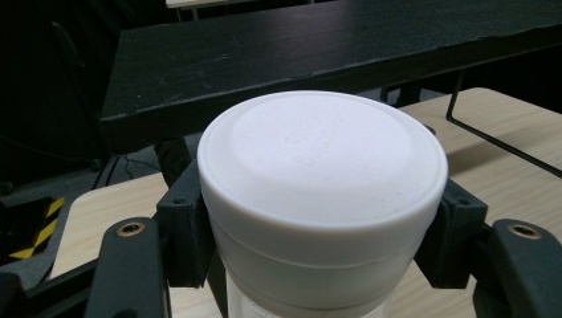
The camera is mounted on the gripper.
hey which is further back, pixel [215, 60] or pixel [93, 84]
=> pixel [93, 84]
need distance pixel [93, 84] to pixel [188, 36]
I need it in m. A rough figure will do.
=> 1.6 metres
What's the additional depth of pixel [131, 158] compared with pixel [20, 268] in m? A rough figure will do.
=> 0.6 metres
